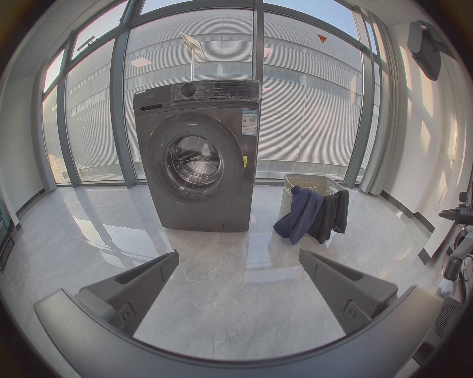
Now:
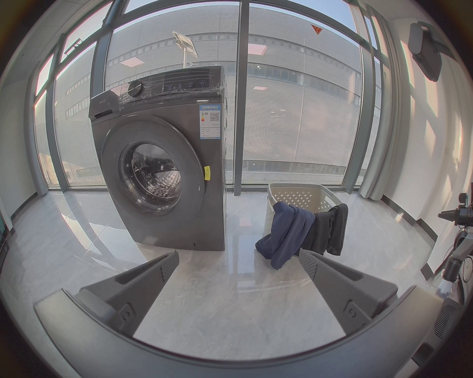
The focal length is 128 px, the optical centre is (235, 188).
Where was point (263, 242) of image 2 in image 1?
[281, 221]
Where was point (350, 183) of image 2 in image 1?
[351, 179]
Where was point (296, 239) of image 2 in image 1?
[310, 216]
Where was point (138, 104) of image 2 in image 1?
[190, 103]
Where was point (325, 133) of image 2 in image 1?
[328, 133]
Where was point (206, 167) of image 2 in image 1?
[244, 157]
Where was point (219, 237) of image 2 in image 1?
[245, 218]
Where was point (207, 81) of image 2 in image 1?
[249, 92]
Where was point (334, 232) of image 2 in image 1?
[338, 212]
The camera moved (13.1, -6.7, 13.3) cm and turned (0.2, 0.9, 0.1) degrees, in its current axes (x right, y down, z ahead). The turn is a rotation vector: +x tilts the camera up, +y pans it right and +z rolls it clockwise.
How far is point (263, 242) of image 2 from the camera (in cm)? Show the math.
In image 1: (281, 221)
Lens distortion: small
Without the rotation = (281, 221) rotated by (-0.2, -0.9, -0.1) degrees = (279, 221)
Disparity in y = 221 - 242 = -21 px
Pixels from centre = 221 - 188 = 33 px
Depth = (focal length * move down - pixels from centre * move ahead) / disparity = (128 * (-6.7) - 33 * 13.3) / (-21) = (-857.6 - 438.9) / (-21) = -1296.5 / (-21) = 61.7 cm
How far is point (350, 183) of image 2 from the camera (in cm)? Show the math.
In image 1: (351, 179)
Lens distortion: too large to triangulate
Depth ≈ 131.3 cm
